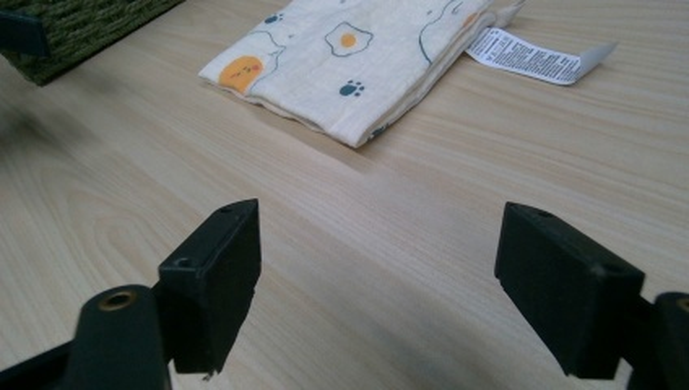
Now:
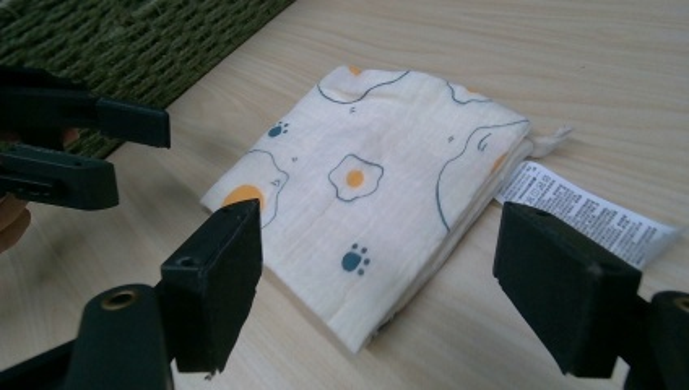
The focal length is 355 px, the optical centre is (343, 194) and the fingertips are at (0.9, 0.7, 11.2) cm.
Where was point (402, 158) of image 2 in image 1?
[388, 27]
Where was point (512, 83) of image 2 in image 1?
out of view
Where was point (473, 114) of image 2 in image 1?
out of view
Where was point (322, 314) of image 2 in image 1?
[324, 122]
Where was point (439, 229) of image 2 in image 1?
[423, 62]
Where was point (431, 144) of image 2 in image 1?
[412, 17]
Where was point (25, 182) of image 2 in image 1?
out of view
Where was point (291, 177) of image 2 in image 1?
[289, 47]
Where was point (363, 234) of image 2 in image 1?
[357, 75]
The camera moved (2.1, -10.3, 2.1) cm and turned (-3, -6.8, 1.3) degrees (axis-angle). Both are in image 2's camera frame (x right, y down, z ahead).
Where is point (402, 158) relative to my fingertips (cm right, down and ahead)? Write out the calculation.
Match in image 1: (388, 27)
Lens distortion: small
With the camera's turn undone = (388, 27) rotated by (3, 6.8, -1.3) degrees = (429, -2)
Shift in y = -2 - 158 = -160 px
Pixels from centre = -2 - 194 = -196 px
Depth = (focal length * move down - pixels from centre * move ahead) / shift = (355 * (-10.3) - (-196) * 2.1) / (-160) = (-3656.5 - (-411.6)) / (-160) = -3244.9 / (-160) = 20.3 cm
Right of the camera = (x - centre x) * depth / focal length = (402 - 343) * 20.3 / 355 = 3.4 cm
Down from the camera = (y - centre y) * depth / focal length = (158 - 194) * 20.3 / 355 = -2.1 cm
Offset = (right, down, depth) - fingertips = (3.4, -2.1, 20.3) - (0.9, 0.7, 11.2) = (2.5, -2.8, 9.1) cm
Between the fingers? no
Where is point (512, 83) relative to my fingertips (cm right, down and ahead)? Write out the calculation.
Match in image 1: out of view, so can't triangulate
Depth: about 22.4 cm
Right of the camera = (x - centre x) * depth / focal length = (512 - 343) * 22.4 / 355 = 10.7 cm
Down from the camera = (y - centre y) * depth / focal length = (83 - 194) * 22.4 / 355 = -7.0 cm
Offset = (right, down, depth) - fingertips = (10.7, -7.0, 22.4) - (0.9, 0.7, 11.2) = (9.8, -7.7, 11.2) cm
Between the fingers? no
